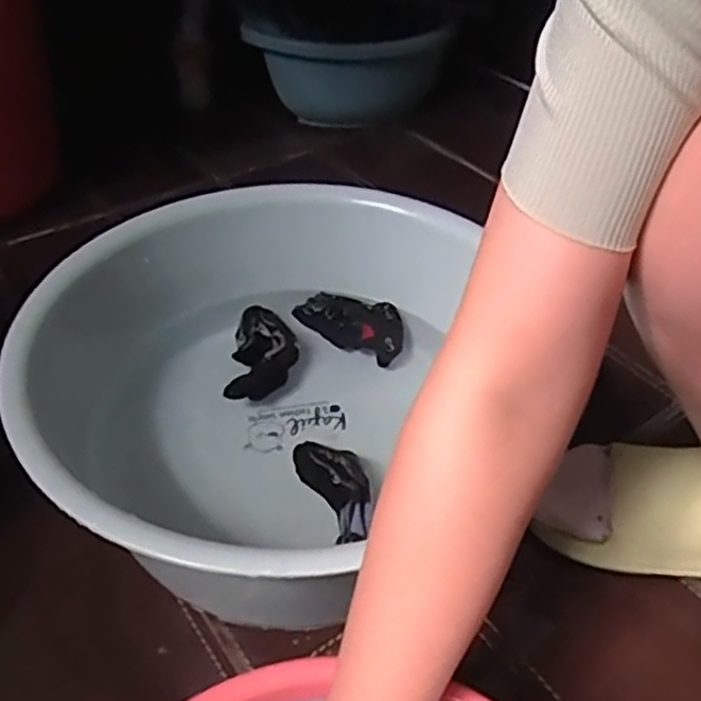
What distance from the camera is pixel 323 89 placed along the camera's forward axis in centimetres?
103.0

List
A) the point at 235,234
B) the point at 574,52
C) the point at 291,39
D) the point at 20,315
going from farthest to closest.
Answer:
the point at 291,39 > the point at 235,234 > the point at 20,315 > the point at 574,52

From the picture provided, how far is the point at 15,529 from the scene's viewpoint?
63.2 cm

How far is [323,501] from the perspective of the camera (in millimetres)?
529

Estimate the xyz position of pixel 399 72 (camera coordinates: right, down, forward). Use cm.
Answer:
(7.0, -39.9, 103.6)

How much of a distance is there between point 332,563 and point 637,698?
12.16 inches

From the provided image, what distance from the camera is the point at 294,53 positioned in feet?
3.32

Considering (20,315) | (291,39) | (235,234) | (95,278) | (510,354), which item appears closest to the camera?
(510,354)

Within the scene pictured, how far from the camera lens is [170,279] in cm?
63.1

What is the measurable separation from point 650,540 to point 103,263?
0.46 m

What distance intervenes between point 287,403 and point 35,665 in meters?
0.32

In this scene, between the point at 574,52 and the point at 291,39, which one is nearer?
the point at 574,52

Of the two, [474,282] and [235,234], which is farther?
[235,234]

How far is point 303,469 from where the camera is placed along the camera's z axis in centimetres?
54.1

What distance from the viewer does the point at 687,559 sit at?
51.0cm

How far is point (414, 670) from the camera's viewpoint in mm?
308

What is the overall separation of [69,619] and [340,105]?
0.74 m

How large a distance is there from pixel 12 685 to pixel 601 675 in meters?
0.49

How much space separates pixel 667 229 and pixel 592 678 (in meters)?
0.41

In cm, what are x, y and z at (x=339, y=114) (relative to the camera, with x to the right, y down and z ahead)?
(-1.5, -34.0, 103.9)

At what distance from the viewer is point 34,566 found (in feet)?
2.11

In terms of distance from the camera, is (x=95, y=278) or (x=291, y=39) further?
(x=291, y=39)

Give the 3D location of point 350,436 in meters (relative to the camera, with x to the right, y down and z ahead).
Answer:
(0.000, 0.071, 0.595)
